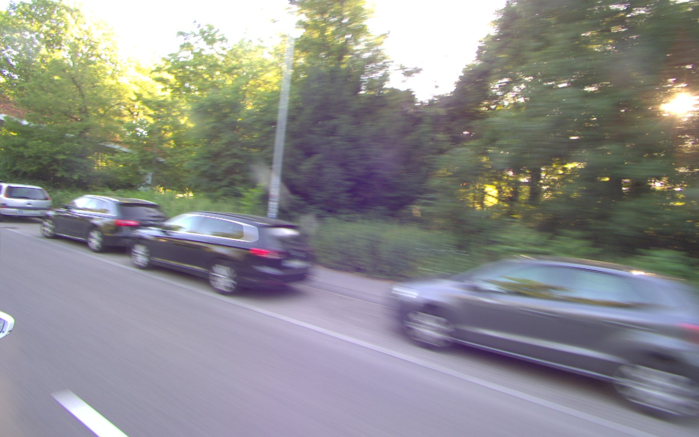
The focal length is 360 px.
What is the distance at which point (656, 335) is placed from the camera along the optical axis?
3.74 m

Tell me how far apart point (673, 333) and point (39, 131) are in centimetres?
2932

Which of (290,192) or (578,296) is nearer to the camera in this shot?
(578,296)

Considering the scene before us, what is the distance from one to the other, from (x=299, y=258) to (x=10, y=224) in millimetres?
13290

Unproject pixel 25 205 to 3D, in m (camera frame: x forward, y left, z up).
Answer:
(13.68, 12.41, 0.84)

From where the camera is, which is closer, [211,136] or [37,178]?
[211,136]

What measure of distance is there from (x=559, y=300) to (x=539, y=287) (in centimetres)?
143

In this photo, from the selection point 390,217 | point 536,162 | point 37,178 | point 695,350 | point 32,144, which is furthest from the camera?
point 37,178

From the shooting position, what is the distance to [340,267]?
10.6 m

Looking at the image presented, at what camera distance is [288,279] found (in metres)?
6.63

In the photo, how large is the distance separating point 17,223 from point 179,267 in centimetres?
1153

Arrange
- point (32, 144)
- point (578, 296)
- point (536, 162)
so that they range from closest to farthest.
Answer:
point (578, 296) → point (536, 162) → point (32, 144)

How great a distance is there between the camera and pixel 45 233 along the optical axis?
1106 cm

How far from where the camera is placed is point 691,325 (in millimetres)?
3600

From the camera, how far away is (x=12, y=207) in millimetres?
13411

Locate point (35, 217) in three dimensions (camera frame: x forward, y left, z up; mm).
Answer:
(14069, 12347, 417)

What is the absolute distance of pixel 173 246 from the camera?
7378 millimetres

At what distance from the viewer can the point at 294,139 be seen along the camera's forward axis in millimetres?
13274

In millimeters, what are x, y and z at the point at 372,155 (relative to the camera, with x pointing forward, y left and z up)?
(11385, -668, 2211)

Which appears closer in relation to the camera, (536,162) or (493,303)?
(493,303)

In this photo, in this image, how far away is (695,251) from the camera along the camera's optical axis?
47.9ft

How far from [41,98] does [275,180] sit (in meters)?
18.1

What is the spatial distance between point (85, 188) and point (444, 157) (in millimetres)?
24544
